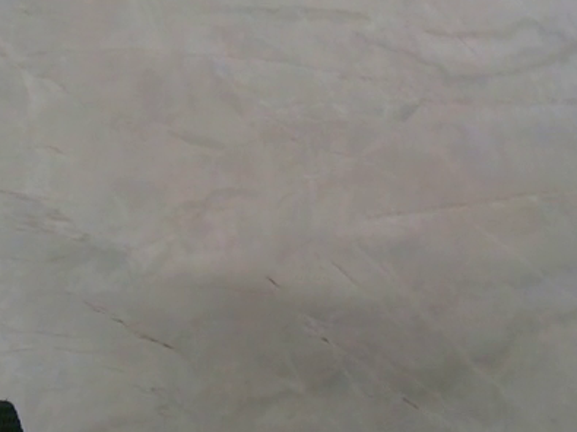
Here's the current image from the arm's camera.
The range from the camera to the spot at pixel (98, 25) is 11.5 inches.
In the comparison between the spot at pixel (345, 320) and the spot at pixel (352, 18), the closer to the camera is the spot at pixel (345, 320).
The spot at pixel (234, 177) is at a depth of 8.8 inches.
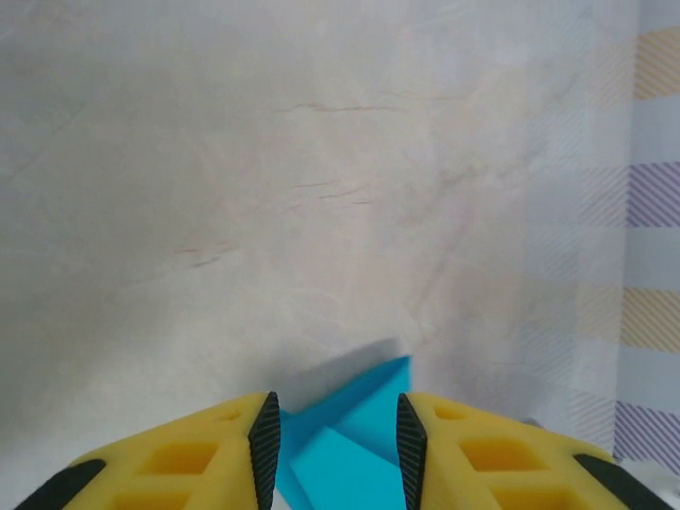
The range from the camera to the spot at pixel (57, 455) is 3.8 inches.
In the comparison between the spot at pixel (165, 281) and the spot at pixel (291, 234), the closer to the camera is the spot at pixel (165, 281).
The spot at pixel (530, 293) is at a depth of 12.1 inches.
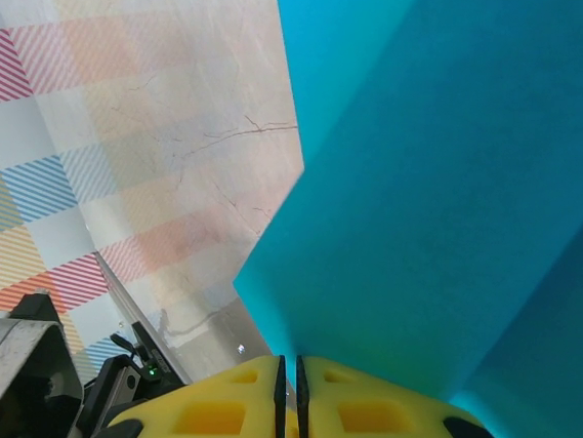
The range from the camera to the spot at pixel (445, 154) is 2.4 inches.
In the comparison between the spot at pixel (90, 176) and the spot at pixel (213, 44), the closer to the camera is the spot at pixel (213, 44).
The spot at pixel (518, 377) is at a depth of 2.7 inches.
